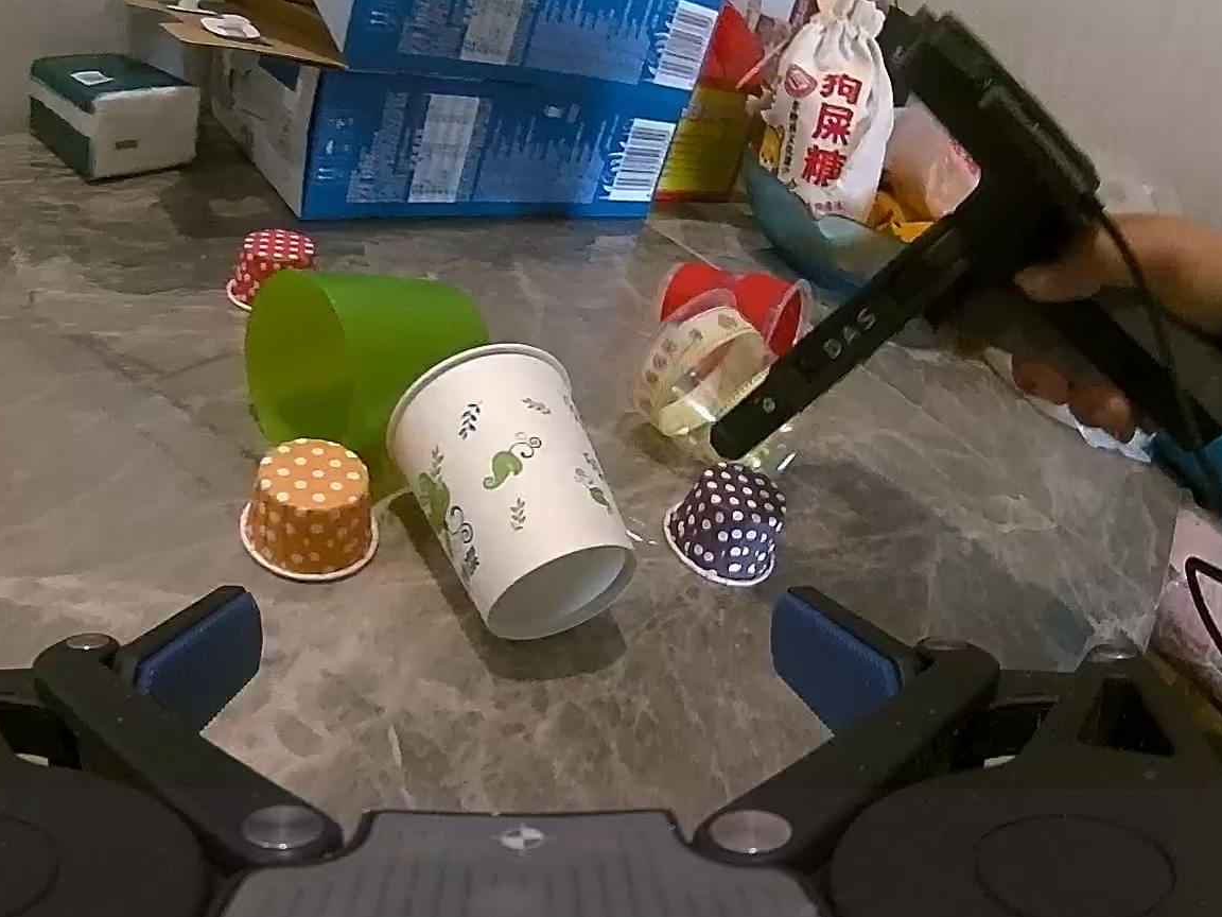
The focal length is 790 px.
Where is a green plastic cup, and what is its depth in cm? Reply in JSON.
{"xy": [334, 346], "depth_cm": 27.5}
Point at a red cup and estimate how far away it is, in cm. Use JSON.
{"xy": [770, 304], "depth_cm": 39.2}
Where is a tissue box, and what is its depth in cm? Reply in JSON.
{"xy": [104, 111], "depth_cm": 45.7}
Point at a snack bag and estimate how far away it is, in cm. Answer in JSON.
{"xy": [830, 117], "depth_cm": 55.9}
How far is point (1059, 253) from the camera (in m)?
0.218
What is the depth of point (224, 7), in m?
0.517
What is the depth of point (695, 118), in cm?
67.6
